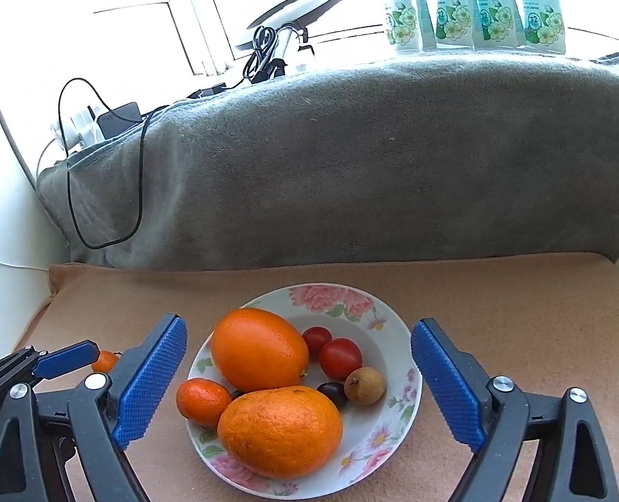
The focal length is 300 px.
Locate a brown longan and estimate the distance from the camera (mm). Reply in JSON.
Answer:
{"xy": [364, 385], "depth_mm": 182}

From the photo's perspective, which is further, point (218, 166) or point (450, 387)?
point (218, 166)

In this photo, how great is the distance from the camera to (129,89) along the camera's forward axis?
62.6 cm

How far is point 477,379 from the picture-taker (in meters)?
0.073

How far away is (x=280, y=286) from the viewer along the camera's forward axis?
30.5 cm

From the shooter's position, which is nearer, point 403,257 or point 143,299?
point 403,257

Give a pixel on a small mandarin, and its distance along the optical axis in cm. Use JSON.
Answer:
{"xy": [202, 401], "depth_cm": 17.5}

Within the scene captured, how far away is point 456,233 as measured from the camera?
24.1 centimetres

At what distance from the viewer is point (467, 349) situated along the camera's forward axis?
0.673ft

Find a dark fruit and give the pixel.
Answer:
(333, 392)

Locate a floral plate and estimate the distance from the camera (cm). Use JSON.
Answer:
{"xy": [386, 320], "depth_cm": 22.1}

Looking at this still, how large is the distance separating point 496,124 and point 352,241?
0.523 ft

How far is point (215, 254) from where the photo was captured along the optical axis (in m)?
0.309

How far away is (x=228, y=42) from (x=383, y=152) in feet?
3.207

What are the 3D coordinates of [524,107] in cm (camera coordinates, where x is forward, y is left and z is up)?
(15.1, -14.8, 9.4)

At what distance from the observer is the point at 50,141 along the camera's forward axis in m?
0.383

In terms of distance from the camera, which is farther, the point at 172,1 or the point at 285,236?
the point at 172,1

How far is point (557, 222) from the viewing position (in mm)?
200

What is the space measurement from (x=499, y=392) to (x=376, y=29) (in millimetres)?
972

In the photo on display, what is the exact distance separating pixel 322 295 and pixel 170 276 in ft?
0.743

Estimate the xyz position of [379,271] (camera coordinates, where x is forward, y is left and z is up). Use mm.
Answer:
(281, -66, -19)

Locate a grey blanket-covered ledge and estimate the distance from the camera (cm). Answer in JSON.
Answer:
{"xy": [369, 162], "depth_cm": 21.2}

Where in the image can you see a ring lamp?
[295,9]
